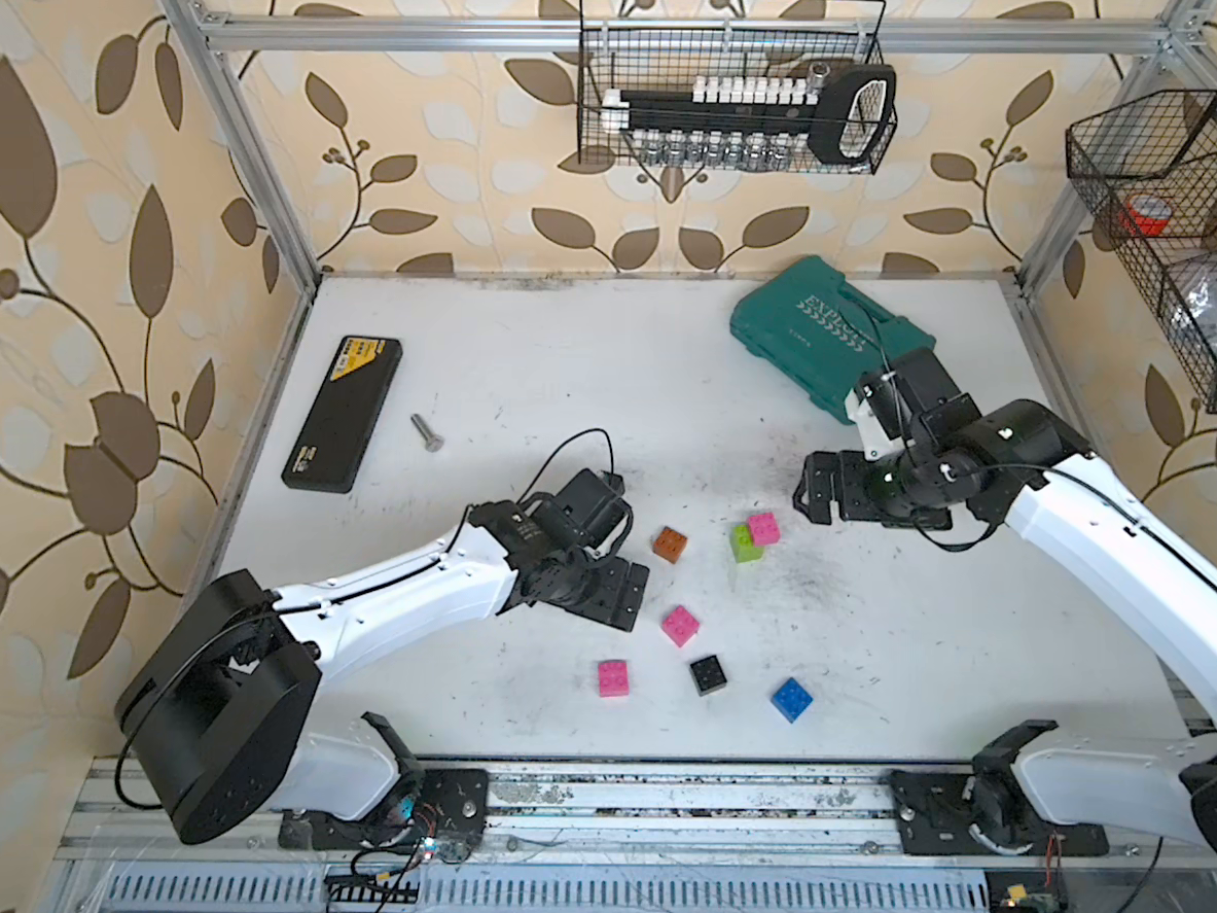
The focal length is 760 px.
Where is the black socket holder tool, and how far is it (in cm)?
(847, 115), 85.6 cm
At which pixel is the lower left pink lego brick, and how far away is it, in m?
(614, 675), 0.823 m
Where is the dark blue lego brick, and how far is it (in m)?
(790, 700), 0.813 m
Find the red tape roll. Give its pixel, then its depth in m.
(1146, 213), 0.816 m
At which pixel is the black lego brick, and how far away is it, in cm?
(707, 672), 82.5 cm
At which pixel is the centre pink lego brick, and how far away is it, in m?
(680, 625), 0.869 m
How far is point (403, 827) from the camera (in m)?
0.690
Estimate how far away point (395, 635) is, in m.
0.508
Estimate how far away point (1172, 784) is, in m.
0.488
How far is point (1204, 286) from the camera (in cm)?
70.9
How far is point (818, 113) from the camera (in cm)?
85.7
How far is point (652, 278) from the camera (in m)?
1.251
